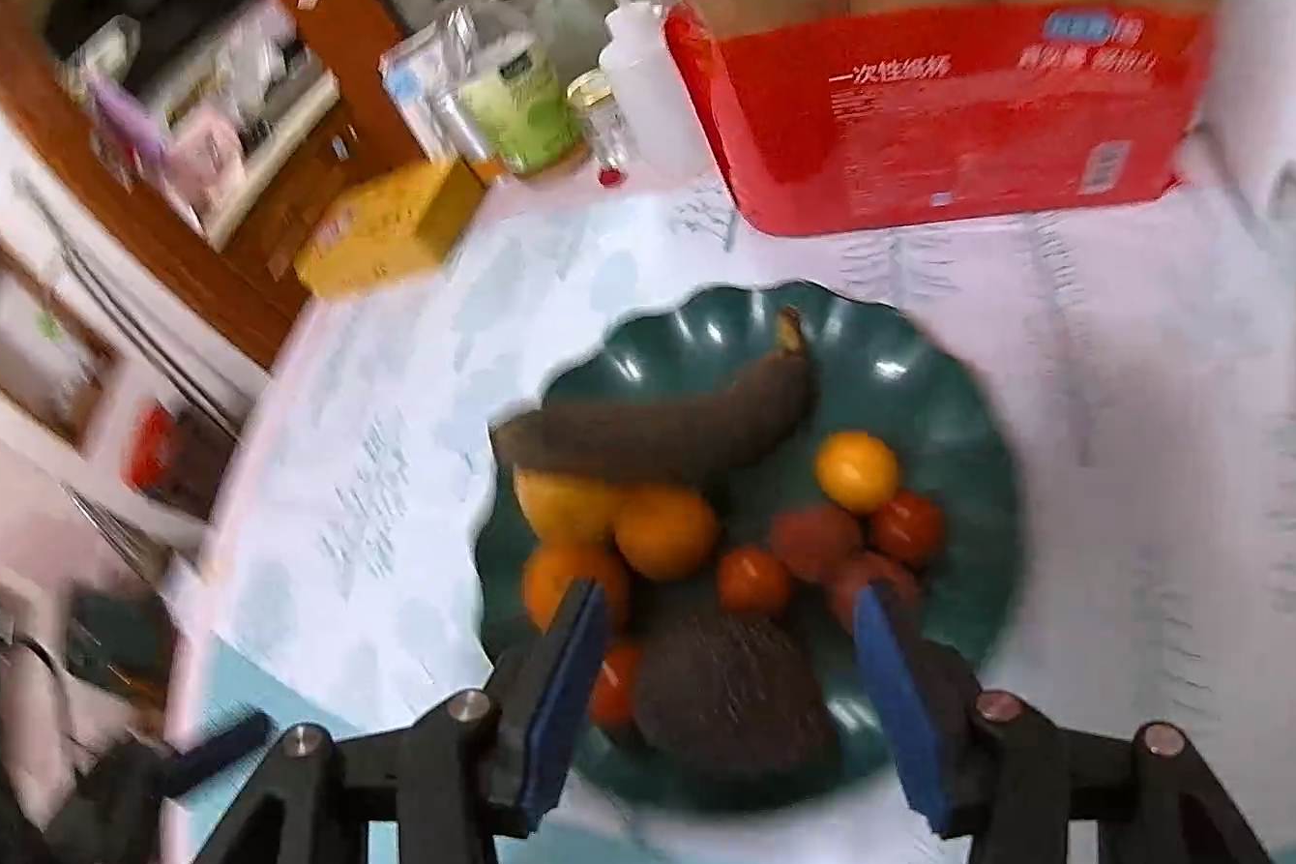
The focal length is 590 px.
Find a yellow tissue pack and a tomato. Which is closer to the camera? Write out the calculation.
Yellow tissue pack: at (392, 226), depth ≈ 39.8 cm
Tomato: at (908, 528), depth ≈ 21.2 cm
Compare the depths: 21.2 < 39.8
Answer: tomato
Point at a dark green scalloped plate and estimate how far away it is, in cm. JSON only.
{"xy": [886, 379], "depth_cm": 25.5}
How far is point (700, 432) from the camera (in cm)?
23.0
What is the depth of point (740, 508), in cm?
25.5
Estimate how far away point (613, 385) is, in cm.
29.2
